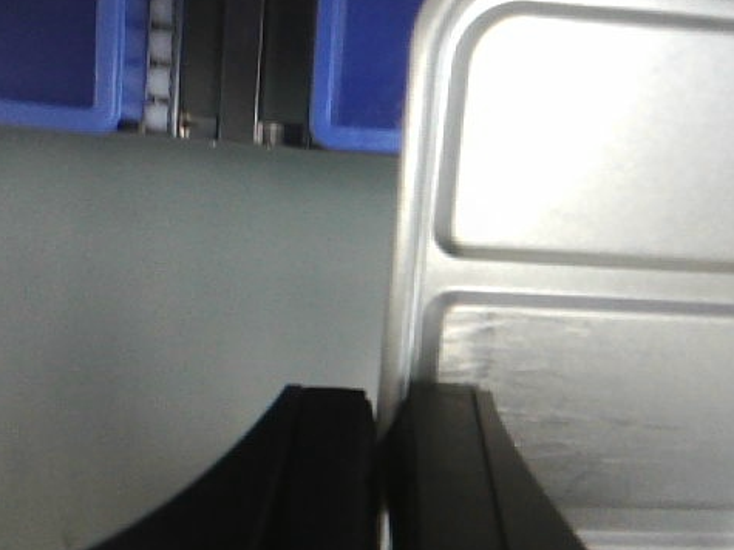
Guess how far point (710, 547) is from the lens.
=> Approx. 14 centimeters
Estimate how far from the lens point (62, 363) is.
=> Approx. 91 centimeters
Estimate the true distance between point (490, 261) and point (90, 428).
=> Approx. 88 centimeters
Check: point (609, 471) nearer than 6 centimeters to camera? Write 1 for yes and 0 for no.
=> 0
